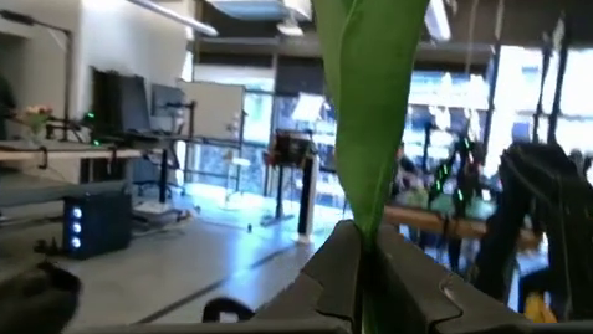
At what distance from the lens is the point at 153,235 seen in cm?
408.0

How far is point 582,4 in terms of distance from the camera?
12.276 feet

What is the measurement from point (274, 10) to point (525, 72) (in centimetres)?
298.7

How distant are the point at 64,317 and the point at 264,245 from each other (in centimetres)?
395.8

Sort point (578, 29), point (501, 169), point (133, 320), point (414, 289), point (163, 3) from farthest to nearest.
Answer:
point (163, 3)
point (578, 29)
point (133, 320)
point (501, 169)
point (414, 289)

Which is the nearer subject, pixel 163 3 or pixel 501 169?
pixel 501 169

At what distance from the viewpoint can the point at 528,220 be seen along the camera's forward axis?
1.808 ft

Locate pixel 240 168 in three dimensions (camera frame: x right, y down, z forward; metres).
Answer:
(-0.720, 0.017, 5.361)

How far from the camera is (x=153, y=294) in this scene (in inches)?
110.93

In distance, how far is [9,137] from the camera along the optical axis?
3.222 m

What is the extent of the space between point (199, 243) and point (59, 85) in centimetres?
192.2

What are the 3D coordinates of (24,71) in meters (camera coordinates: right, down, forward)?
(-2.308, -0.814, 3.605)

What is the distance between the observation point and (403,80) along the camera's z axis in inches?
3.72

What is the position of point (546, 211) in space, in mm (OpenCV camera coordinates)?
(310, 55, 474)

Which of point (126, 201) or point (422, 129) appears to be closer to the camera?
point (126, 201)

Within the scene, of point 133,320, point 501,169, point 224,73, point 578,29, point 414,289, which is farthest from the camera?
point 224,73

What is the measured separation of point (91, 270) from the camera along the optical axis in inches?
124.48

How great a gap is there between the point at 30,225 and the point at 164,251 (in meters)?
1.112

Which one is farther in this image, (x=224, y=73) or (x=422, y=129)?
(x=224, y=73)

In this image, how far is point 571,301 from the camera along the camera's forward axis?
0.412m

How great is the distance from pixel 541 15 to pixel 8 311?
15.812 ft

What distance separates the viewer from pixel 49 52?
3736 mm

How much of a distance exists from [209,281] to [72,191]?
1339 mm
